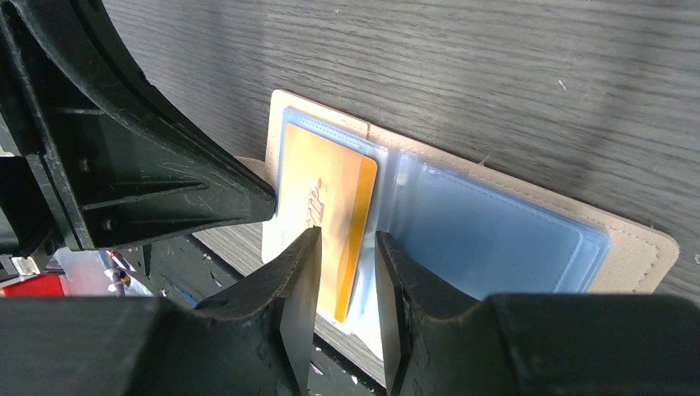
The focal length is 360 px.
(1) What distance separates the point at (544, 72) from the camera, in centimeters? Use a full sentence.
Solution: In camera coordinates, the point at (544, 72) has a depth of 10.2 cm.
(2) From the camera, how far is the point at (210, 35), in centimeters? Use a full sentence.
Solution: Along the camera's viewing axis, the point at (210, 35) is 19.1 cm out.
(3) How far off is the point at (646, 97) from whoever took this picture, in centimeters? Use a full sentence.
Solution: The point at (646, 97) appears at a camera distance of 9.0 cm.
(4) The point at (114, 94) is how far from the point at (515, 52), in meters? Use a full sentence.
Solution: A straight line from the point at (515, 52) to the point at (114, 94) would be 0.135 m long.
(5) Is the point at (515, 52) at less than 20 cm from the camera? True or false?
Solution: true
